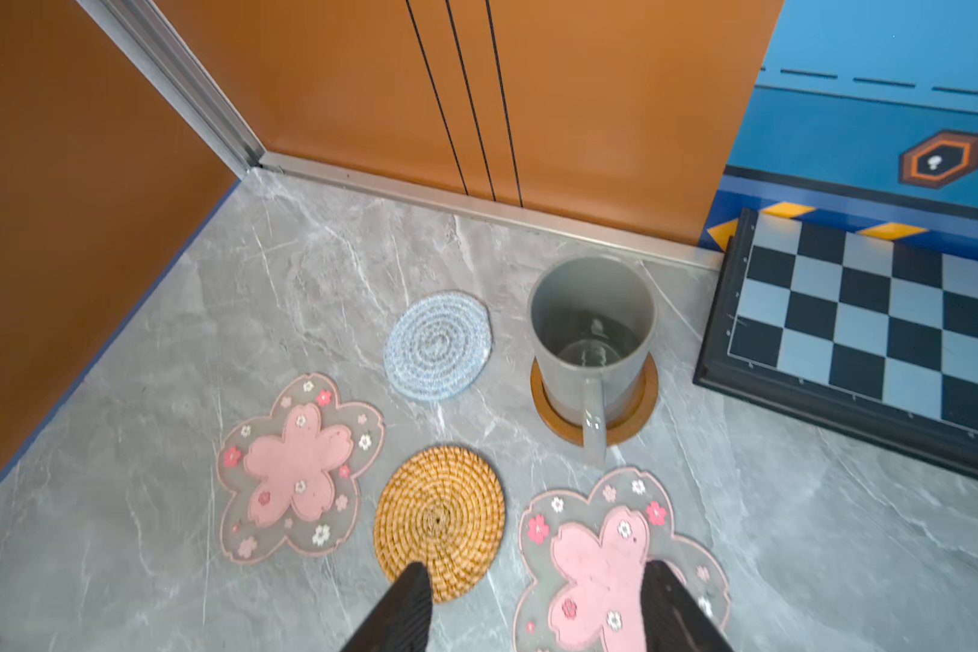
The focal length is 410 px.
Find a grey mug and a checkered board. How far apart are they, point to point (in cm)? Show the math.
Grey mug: at (591, 299), depth: about 30.0 cm
Checkered board: at (956, 359), depth: about 29.8 cm
Difference in the image plane: about 27.2 cm
Depth difference = 30.0 - 29.8 = 0.2 cm
Straight-line distance = sqrt(difference in the image plane^2 + depth difference^2) = sqrt(27.2^2 + 0.2^2) = 27.2 cm
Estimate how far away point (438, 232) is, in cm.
45.2
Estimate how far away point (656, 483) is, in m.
0.318
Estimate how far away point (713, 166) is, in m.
0.355
